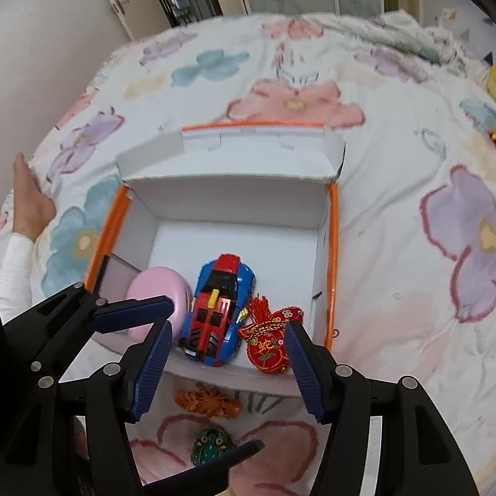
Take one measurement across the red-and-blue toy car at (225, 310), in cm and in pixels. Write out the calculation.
Real size: about 5.2 cm
Edges: (194, 301), (245, 317)
Size in pixels = sqrt((245 - 194)^2 + (317 - 301)^2) = 53 px
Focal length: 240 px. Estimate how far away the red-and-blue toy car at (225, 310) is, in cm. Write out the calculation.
Distance = focal length * real size / size in pixels = 240 * 5.2 / 53 = 23.5 cm
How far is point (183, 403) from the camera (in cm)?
21.8
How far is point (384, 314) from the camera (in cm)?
19.8
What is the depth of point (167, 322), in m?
0.112
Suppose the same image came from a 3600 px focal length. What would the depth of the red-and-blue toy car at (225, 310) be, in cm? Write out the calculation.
Distance = focal length * real size / size in pixels = 3600 * 5.2 / 53 = 353.2 cm
